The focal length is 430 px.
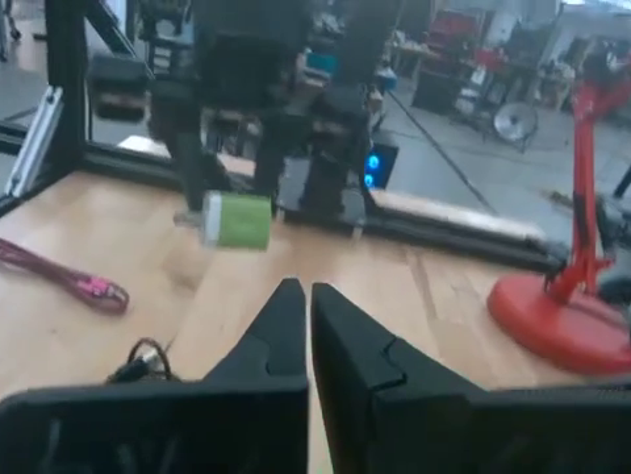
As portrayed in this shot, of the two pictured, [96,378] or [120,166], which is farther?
[120,166]

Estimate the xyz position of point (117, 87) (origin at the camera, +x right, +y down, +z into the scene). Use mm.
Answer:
(-122, -92, 252)

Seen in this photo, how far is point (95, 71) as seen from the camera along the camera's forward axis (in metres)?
0.242

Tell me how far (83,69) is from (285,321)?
0.587m

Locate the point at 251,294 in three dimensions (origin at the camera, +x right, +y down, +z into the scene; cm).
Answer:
(-6.5, 5.7, 42.5)

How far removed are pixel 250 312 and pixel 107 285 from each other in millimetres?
132

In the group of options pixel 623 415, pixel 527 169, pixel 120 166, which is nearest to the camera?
pixel 623 415

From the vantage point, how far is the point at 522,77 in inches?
156.65

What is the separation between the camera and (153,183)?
586 millimetres

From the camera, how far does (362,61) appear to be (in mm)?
515

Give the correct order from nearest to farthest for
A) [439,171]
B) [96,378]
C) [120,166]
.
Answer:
[96,378] < [120,166] < [439,171]

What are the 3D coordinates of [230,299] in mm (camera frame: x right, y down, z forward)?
(-83, 61, 410)

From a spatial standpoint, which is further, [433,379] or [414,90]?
[414,90]

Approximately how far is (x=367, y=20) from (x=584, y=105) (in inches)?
10.82

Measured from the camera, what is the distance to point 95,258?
1.355 feet

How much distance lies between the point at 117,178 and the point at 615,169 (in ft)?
14.311

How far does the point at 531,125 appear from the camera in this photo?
13.588 ft

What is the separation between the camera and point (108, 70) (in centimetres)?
24.5

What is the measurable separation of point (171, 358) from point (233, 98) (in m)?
0.202

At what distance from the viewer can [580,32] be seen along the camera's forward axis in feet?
12.144

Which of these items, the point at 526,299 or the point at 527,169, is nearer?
the point at 526,299

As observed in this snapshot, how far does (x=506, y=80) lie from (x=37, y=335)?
14.575 feet

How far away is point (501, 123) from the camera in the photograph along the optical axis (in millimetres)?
4158
